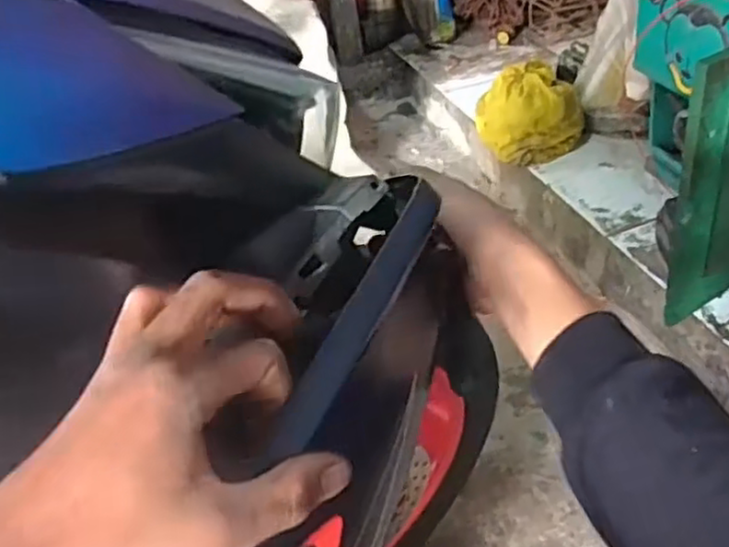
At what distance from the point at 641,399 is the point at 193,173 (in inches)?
9.29

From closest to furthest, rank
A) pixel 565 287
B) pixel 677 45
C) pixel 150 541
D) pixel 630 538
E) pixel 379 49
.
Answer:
pixel 150 541, pixel 630 538, pixel 565 287, pixel 677 45, pixel 379 49

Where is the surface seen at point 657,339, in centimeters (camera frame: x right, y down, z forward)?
(51.4, 11.5, 117.4)

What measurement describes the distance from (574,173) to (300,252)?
121.9 centimetres

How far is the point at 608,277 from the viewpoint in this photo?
1.28 m

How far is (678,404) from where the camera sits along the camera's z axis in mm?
319

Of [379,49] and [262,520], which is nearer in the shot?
[262,520]

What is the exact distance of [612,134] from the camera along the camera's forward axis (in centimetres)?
149.8

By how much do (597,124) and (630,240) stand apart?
0.39 m

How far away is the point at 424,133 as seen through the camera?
1858 millimetres

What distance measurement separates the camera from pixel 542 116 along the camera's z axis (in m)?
1.43

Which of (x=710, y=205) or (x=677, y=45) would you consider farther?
(x=677, y=45)

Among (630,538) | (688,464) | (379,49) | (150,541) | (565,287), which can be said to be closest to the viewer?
(150,541)

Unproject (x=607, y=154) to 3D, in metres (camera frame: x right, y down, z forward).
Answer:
(0.532, -0.262, 1.465)

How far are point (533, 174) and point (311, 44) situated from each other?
1.773ft

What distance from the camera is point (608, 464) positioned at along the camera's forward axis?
0.34 m

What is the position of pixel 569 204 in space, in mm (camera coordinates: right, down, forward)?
(408, -137, 1341)

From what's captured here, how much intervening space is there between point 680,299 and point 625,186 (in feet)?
1.68

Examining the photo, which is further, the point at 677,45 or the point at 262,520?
the point at 677,45

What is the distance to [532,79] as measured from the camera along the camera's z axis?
1441 mm

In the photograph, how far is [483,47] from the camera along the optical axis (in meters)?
2.07

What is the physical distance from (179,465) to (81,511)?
0.03 meters

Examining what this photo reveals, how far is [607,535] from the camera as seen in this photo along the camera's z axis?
1.161 feet
